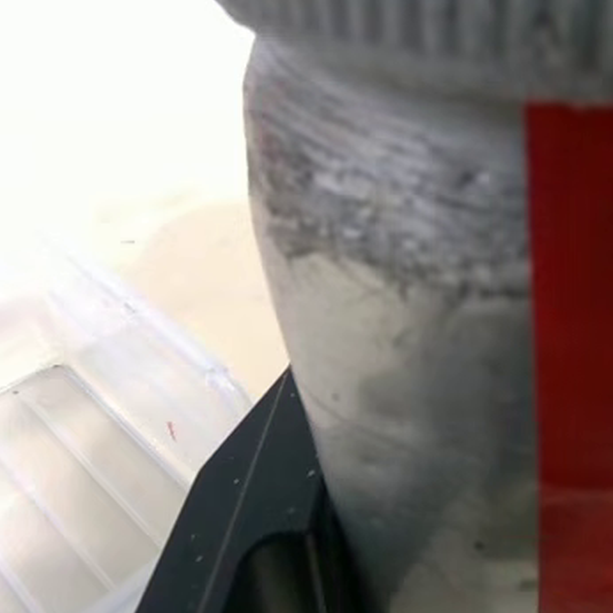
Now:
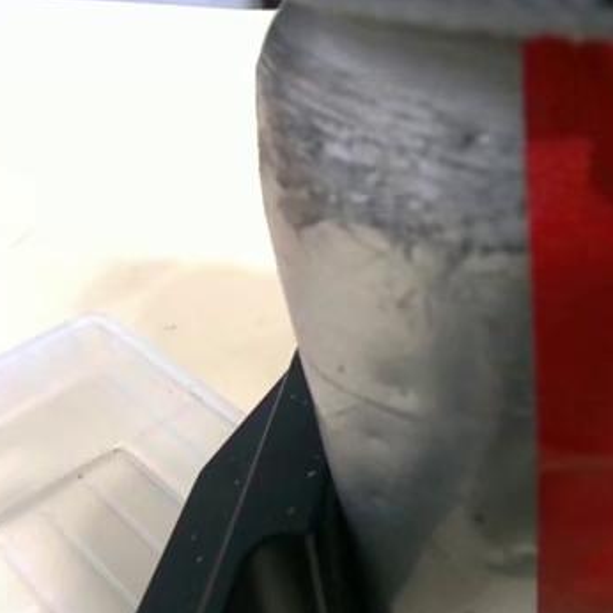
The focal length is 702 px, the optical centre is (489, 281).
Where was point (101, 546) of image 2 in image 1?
[32, 463]
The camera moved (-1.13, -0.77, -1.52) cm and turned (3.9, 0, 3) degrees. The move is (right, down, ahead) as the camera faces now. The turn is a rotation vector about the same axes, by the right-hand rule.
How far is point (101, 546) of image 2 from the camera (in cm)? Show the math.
In image 1: (32, 463)
Lens distortion: too large to triangulate
Depth ~ 21.3 cm
